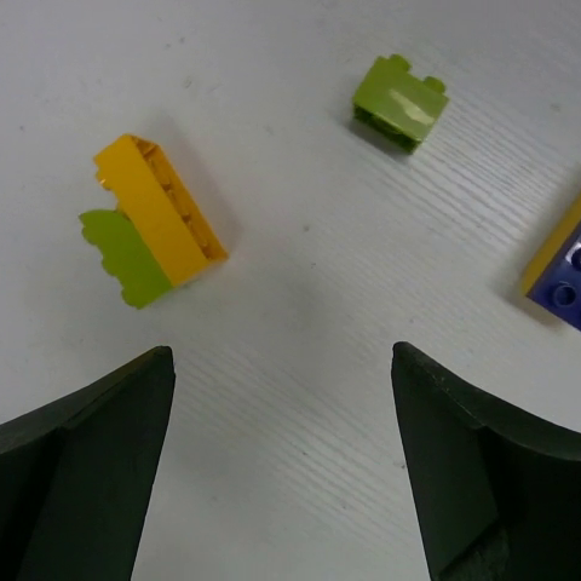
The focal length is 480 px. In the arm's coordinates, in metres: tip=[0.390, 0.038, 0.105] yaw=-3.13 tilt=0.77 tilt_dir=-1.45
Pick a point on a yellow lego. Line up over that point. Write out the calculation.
Yellow lego: pixel (133, 168)
Spot straight below the gripper: (305, 317)
Error right in the image ≈ -0.066 m
Error up in the image ≈ 0.066 m
Image right, in the arm's axes = (cos(yaw), sin(yaw)) = (cos(-3.13), sin(-3.13)) = (-1.000, -0.012)
Image up, in the arm's axes = (-sin(yaw), cos(yaw)) = (0.012, -1.000)
Move = error right × image right + error up × image up = -0.066 × (-1.000, -0.012) + 0.066 × (0.012, -1.000) = (0.067, -0.065) m
Goal = tip + move = (0.390, 0.038) + (0.067, -0.065) = (0.457, -0.027) m
Length of the move = √(0.067² + (-0.065)²) = 0.093 m
Already lined up (within 0.02 m)? 0.093 ≥ 0.02, so no
